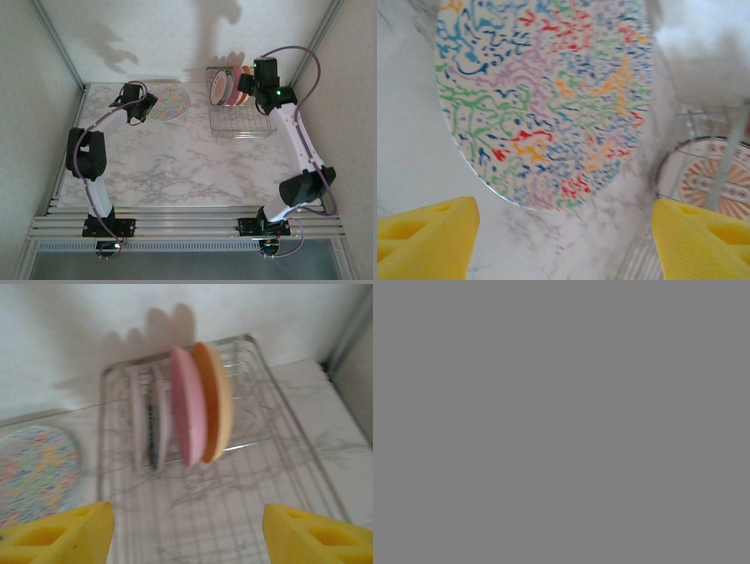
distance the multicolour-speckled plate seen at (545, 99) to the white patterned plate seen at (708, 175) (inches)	12
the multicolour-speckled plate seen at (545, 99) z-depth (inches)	8
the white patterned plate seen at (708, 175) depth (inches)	14
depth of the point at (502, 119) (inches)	7
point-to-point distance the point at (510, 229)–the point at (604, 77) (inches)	7
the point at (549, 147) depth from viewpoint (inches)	8
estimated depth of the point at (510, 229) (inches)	9
